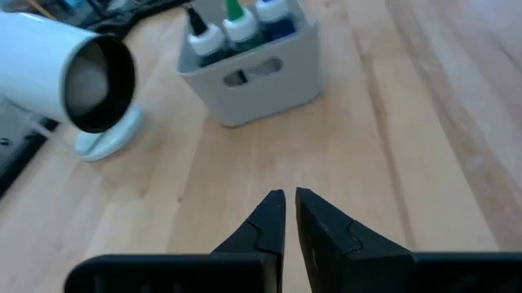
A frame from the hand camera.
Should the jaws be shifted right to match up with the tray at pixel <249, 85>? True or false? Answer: False
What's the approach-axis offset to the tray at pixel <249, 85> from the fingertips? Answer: 0.159 m
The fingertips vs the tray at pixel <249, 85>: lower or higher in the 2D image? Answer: Lower
